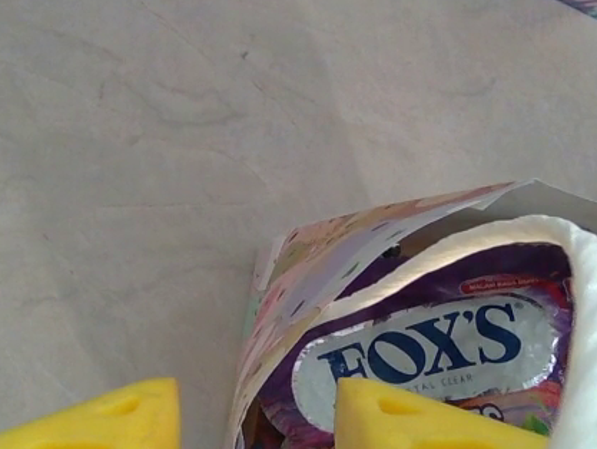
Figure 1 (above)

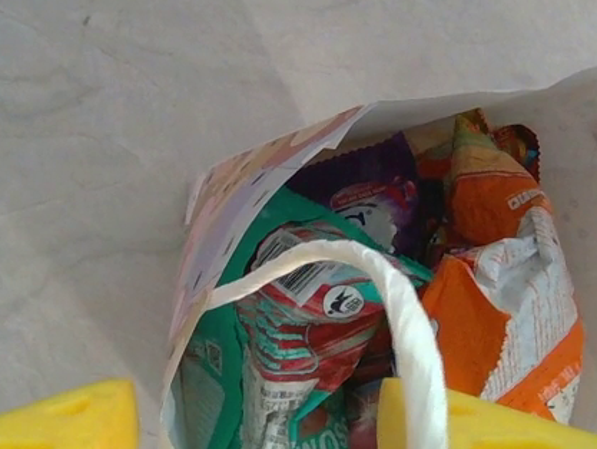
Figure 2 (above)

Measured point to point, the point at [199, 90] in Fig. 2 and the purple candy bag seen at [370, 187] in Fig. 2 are 21.8 cm apart.
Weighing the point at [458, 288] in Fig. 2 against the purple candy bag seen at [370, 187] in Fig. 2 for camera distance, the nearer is the point at [458, 288] in Fig. 2.
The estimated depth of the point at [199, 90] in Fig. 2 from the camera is 40.8 cm.
